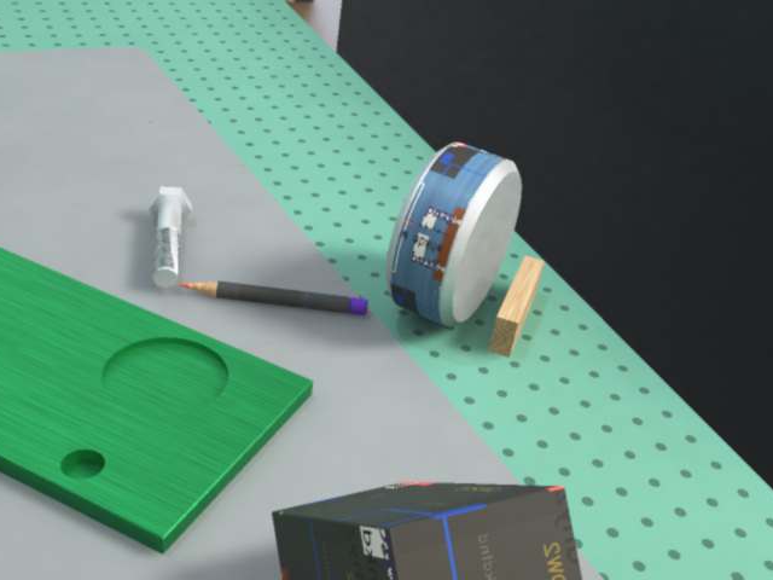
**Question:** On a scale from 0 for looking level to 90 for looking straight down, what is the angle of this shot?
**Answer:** 33 degrees

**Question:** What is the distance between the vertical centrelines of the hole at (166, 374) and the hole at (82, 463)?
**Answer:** 6 centimetres

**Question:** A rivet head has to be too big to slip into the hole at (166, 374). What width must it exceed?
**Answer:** 5 centimetres

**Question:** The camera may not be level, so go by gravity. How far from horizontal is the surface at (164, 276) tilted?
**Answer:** 89 degrees

